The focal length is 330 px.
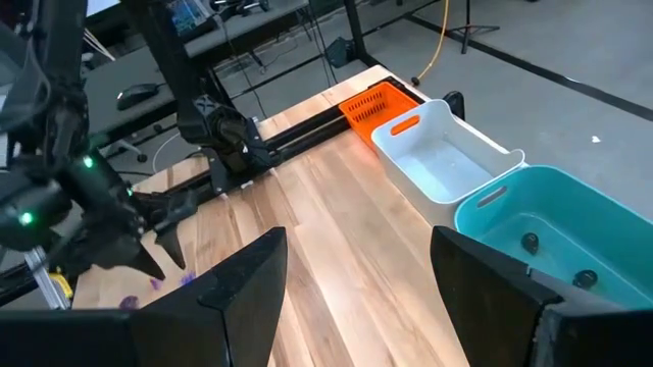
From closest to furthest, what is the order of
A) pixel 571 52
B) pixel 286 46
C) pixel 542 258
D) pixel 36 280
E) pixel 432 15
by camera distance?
pixel 542 258, pixel 36 280, pixel 571 52, pixel 432 15, pixel 286 46

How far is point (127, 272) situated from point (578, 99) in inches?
83.64

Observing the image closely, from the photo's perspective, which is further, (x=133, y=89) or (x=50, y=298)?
(x=133, y=89)

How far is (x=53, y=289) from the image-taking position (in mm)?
561

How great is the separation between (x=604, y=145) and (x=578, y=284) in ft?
5.013

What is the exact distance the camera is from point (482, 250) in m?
0.085

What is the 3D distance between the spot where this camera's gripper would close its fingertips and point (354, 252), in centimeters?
38.4

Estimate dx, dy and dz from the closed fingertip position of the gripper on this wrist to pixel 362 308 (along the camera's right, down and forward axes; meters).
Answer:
(0.028, 0.142, 0.313)

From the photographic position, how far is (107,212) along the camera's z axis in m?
0.402

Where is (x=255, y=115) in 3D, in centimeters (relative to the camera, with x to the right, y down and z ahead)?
(-58.3, -50.9, 249.3)

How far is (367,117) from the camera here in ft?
2.257

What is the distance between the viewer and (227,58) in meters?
0.924

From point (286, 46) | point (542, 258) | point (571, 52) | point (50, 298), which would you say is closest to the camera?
point (542, 258)

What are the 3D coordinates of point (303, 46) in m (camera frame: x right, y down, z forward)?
(-0.280, -1.311, 3.154)

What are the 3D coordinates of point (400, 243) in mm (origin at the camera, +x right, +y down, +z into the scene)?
(97, 86, 471)

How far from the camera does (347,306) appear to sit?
1.409 ft

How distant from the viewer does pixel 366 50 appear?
2804 millimetres

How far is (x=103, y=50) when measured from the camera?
2509 millimetres

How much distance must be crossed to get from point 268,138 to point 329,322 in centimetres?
44.8

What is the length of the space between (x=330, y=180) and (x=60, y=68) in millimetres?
402

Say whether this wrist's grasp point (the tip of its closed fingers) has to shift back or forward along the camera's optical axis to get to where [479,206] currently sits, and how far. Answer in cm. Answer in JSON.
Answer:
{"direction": "forward", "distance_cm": 29.7}

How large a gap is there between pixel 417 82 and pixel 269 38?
1542mm

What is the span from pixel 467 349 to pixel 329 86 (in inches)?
100.31

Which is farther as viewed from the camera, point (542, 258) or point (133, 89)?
point (133, 89)

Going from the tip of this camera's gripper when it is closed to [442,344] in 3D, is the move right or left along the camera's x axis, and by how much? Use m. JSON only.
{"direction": "right", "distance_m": 0.112}

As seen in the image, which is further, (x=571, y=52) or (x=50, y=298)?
(x=571, y=52)

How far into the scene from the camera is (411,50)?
2593 millimetres
